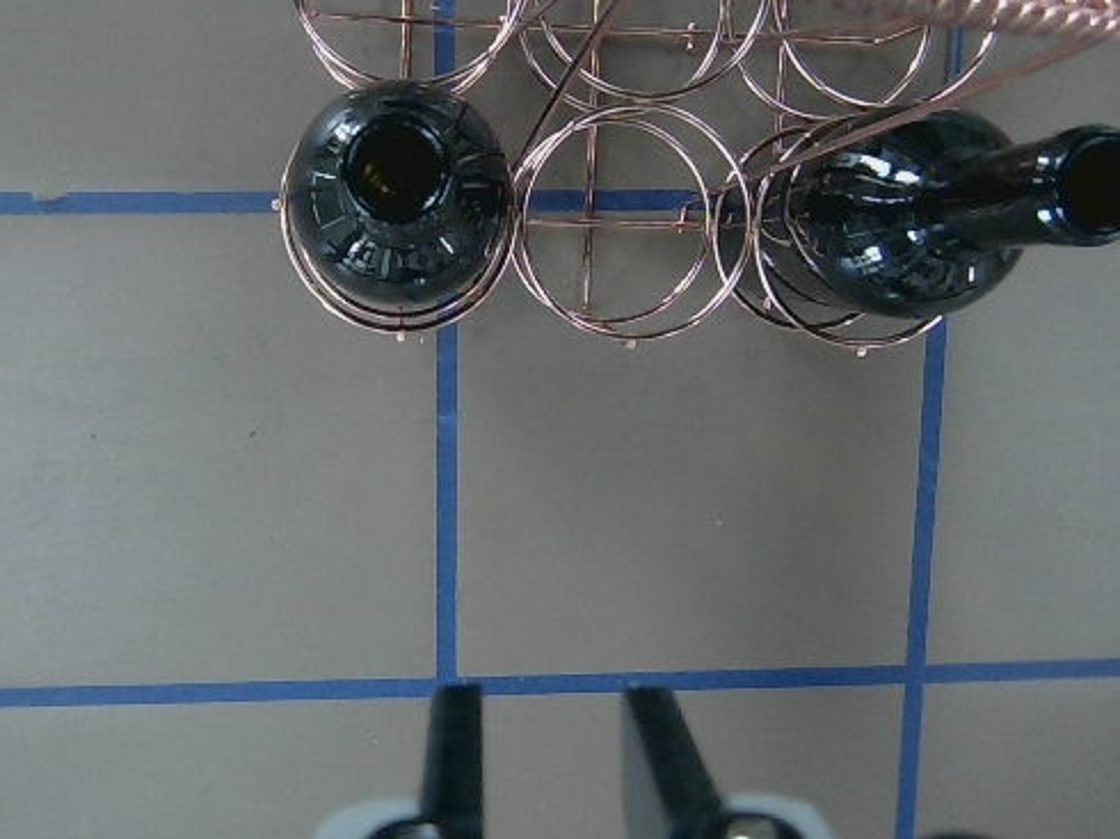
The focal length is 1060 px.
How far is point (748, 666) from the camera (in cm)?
53.5
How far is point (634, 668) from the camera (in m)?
0.532
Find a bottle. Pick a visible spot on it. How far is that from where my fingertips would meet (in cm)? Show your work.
Where the fingertips would meet: pixel (553, 751), depth ≈ 16.0 cm
Bottle: pixel (904, 225), depth ≈ 32.8 cm
Forward = object depth − fingertip depth = 32.8 − 16.0 = 16.8 cm
Right of the fingertips ≈ 12.0 cm
Down from the fingertips ≈ -10.0 cm
Distance = √(forward² + right² + down²) = √(16.8² + 12.0² + (-10.0)²) = 22.9 cm
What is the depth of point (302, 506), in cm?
51.1
